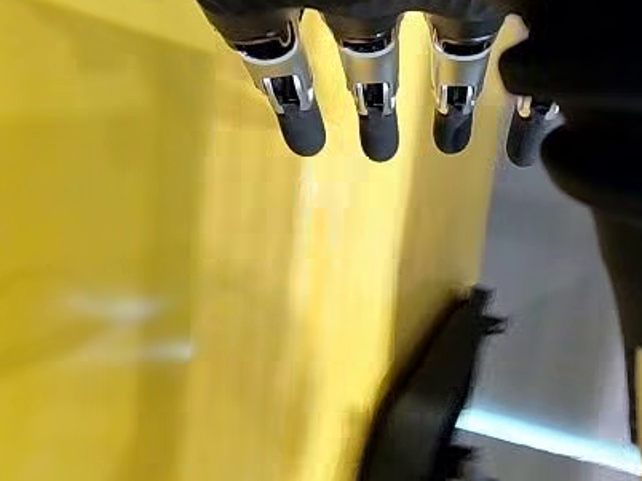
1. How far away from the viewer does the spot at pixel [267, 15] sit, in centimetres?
10.6 centimetres
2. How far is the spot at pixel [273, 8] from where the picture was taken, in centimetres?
10.1 centimetres
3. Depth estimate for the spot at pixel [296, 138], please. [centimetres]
16.9 centimetres
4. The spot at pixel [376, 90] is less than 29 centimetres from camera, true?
Yes
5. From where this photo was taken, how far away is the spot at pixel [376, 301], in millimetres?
301 millimetres
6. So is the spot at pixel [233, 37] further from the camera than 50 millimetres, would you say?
Yes
